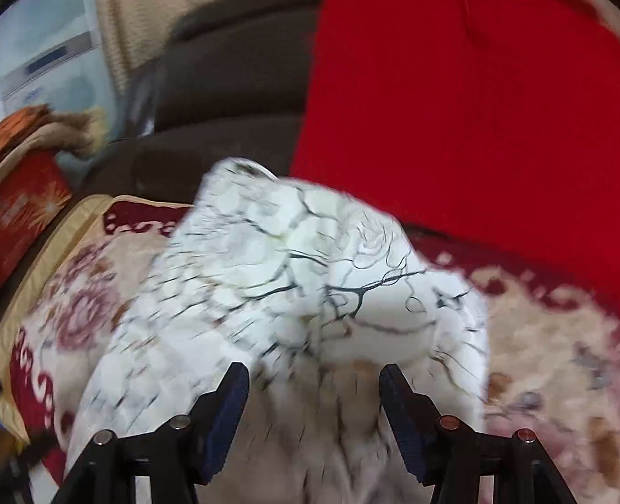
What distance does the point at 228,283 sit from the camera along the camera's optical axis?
0.188 meters

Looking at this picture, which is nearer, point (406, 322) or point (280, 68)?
point (406, 322)

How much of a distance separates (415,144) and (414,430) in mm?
358

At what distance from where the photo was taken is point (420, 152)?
34.1 centimetres

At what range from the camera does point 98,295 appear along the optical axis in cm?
32.1

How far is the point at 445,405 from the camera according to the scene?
113 millimetres

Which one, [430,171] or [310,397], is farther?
[430,171]

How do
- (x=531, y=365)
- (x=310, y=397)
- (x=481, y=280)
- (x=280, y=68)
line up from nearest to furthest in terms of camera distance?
(x=310, y=397) → (x=531, y=365) → (x=481, y=280) → (x=280, y=68)

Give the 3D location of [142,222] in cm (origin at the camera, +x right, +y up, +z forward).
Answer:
(-31.8, 6.7, 46.4)

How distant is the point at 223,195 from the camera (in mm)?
230

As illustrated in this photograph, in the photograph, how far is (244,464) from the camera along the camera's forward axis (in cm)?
10.6

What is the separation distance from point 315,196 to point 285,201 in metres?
0.021

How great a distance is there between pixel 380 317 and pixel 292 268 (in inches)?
2.49

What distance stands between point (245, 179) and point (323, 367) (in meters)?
0.170

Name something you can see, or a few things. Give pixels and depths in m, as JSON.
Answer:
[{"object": "red cushion", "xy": [488, 110], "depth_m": 0.299}, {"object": "garment", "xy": [307, 268], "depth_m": 0.174}]

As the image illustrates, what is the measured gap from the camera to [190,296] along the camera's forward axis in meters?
0.185

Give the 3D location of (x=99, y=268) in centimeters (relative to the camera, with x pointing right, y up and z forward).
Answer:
(-35.6, -1.4, 37.3)

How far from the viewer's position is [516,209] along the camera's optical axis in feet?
0.998
